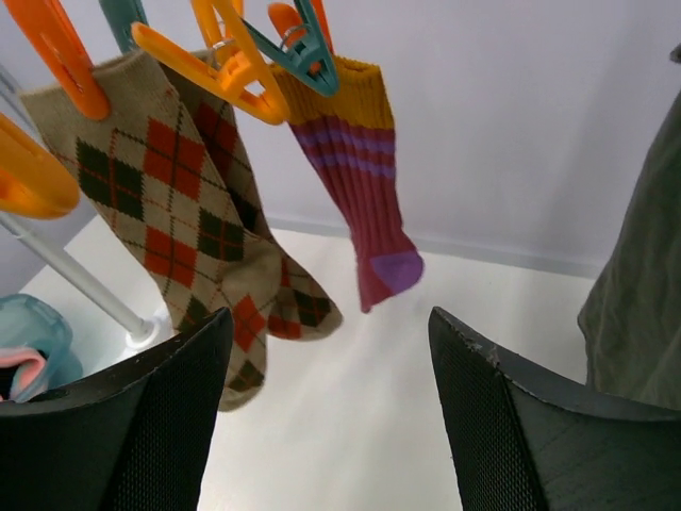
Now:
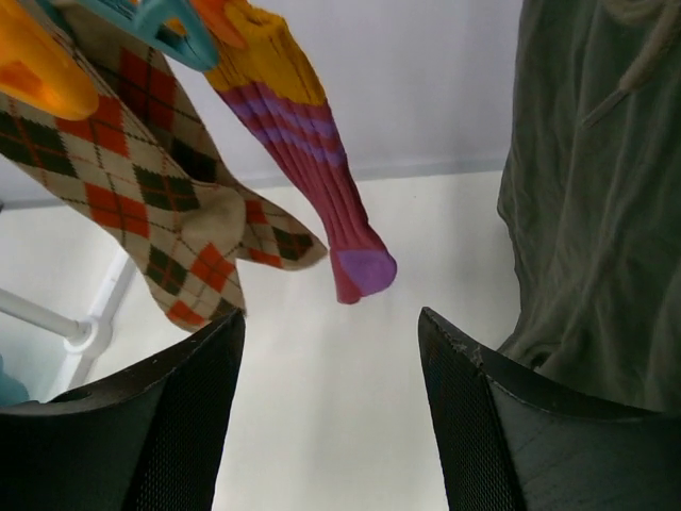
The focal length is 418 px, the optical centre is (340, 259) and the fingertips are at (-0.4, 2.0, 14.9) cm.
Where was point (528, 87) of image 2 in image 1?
[643, 216]
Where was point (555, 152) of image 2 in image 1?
[662, 289]
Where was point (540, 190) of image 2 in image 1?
[634, 319]
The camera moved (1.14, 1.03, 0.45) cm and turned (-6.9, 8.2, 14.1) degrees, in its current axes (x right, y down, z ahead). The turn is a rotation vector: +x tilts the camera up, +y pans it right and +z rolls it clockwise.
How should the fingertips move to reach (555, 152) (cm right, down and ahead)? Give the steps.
In image 1: (662, 289)
Lens distortion: small
Corrected for the turn = (662, 289) rotated by (6.9, -8.2, -14.1) degrees = (570, 173)
Shift in y = 173 - 152 = 21 px
Pixels from centre = 173 - 259 = -86 px
Depth = (focal length * move down - pixels from centre * move ahead) / shift = (418 * 1.03 - (-86) * 0.45) / 21 = (430.54 - (-38.7)) / 21 = 469.24 / 21 = 22.3 cm
Right of the camera: about 11.6 cm
Down from the camera: about -5.8 cm
From the fingertips = (right, down, depth) - fingertips = (11.6, -5.8, 22.3) - (-0.4, 2.0, 14.9) = (12.0, -7.8, 7.4) cm
Would closing now pinch that exact spot? no
